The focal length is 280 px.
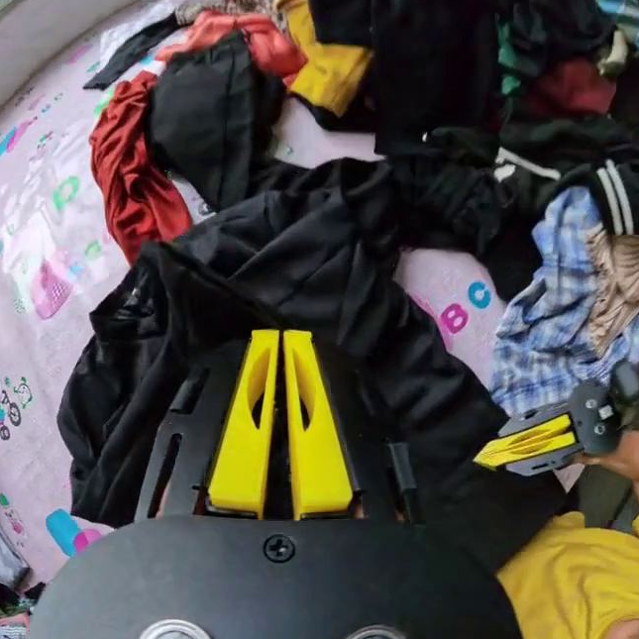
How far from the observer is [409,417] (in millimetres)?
381

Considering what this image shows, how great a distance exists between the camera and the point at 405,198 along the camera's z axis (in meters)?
0.450

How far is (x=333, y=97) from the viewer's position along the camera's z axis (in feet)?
1.310

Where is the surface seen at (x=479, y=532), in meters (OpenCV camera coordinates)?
(0.302, 0.361, 0.362)

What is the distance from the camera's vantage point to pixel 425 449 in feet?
1.236

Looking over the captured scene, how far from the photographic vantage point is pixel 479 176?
1.359 ft

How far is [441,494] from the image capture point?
1.221 ft

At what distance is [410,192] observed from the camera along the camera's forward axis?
0.447m

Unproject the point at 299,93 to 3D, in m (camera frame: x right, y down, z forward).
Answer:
(-0.019, -0.429, 0.433)

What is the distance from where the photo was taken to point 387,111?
39.5 cm

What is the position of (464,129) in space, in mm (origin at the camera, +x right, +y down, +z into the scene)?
(267, -331, 398)

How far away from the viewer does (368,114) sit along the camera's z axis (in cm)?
41.3
